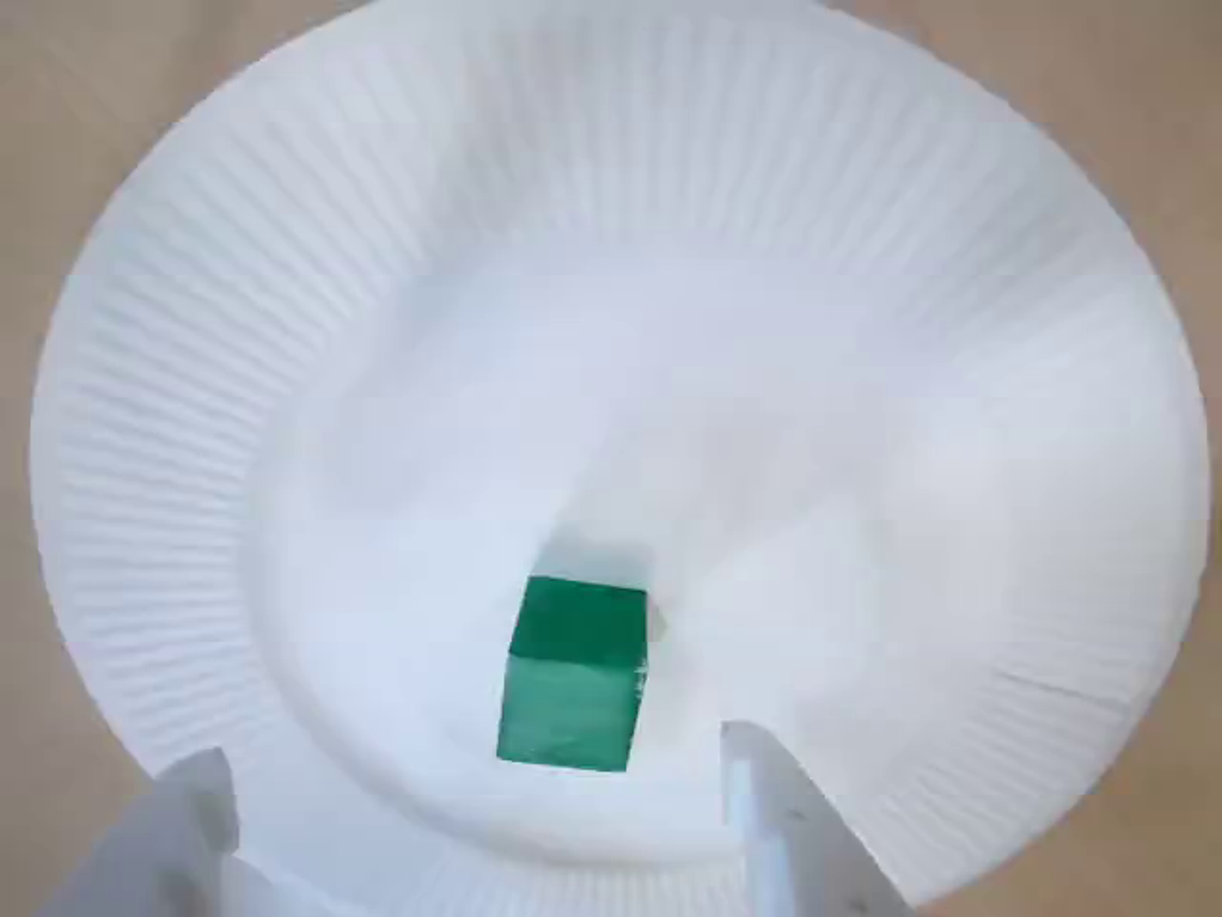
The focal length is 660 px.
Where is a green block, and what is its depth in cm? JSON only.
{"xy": [575, 673], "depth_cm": 10.6}
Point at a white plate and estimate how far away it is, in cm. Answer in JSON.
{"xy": [631, 249], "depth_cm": 10.0}
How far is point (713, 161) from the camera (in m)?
0.095
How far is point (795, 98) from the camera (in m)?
0.091
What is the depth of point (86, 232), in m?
0.096
